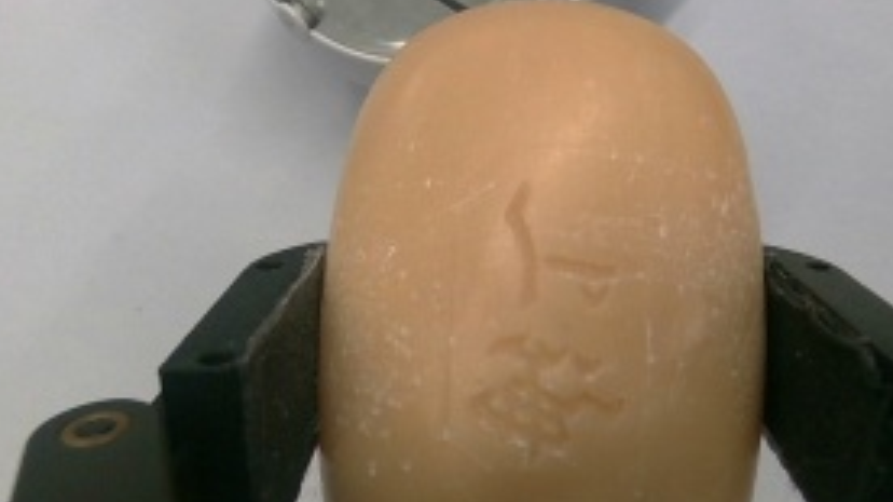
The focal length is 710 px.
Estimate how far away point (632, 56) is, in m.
0.086
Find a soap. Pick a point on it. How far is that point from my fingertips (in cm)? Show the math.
Where the fingertips would meet: pixel (523, 280), depth ≈ 10.8 cm
Soap: pixel (541, 306), depth ≈ 7.6 cm
Ahead = object depth - fingertip depth = 7.6 - 10.8 = -3.2 cm
Right of the fingertips ≈ 0.1 cm
Down from the fingertips ≈ 0.4 cm
Total distance = sqrt(ahead^2 + right^2 + down^2) = sqrt((-3.2)^2 + 0.1^2 + 0.4^2) = 3.2 cm
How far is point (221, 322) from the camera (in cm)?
7.8
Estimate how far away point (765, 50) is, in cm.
21.3
